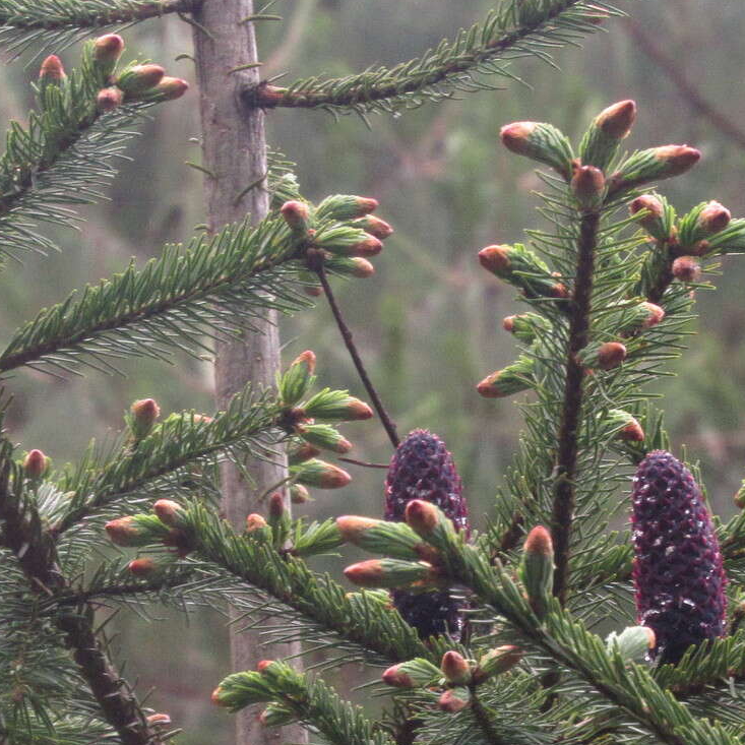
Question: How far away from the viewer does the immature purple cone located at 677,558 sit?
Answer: ~90.5cm

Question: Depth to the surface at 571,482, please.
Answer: ~94.8cm

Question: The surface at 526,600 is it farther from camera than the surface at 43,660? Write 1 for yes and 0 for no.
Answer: 0

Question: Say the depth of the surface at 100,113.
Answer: ~95.0cm

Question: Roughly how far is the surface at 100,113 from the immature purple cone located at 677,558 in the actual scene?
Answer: ~27.4cm

